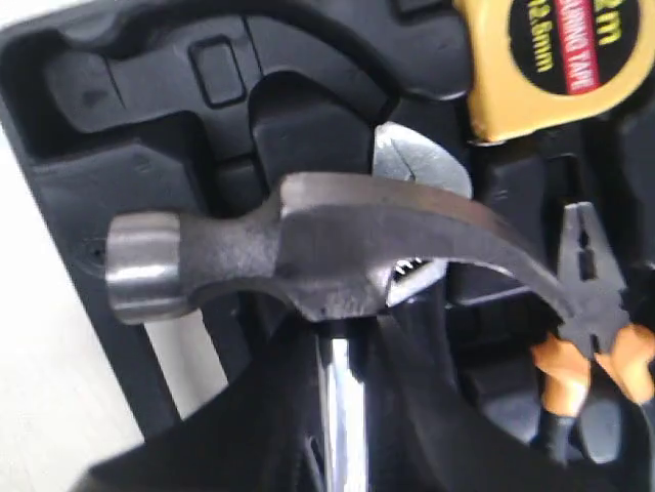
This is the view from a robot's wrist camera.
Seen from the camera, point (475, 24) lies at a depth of 152 mm.
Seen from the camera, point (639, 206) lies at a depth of 169 mm.
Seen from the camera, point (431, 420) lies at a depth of 73 mm.
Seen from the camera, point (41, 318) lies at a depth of 206 mm.
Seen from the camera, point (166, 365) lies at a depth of 214 mm.
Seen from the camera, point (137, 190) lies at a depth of 162 mm.
